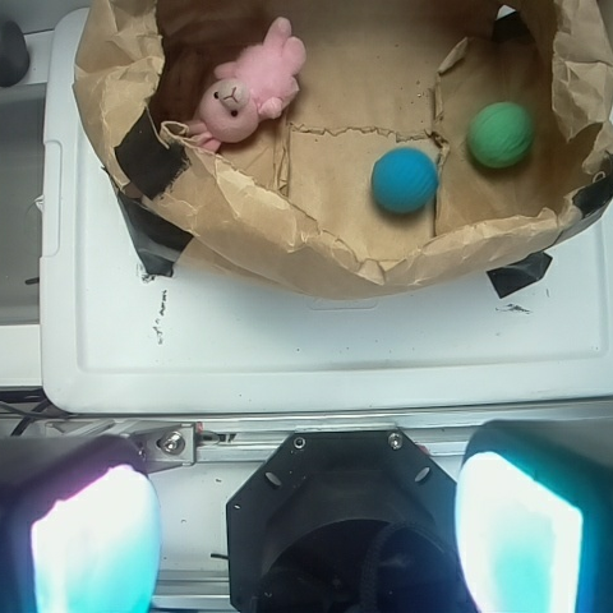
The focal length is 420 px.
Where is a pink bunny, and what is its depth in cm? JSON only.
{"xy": [247, 90], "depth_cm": 25.9}
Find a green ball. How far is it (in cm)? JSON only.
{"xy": [501, 134], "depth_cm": 25.6}
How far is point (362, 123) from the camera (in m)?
0.291
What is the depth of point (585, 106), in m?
0.189
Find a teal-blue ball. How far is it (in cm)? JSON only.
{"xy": [404, 179], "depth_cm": 26.4}
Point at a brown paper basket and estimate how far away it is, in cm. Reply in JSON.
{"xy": [326, 249], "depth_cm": 15.8}
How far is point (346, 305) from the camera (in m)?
0.282
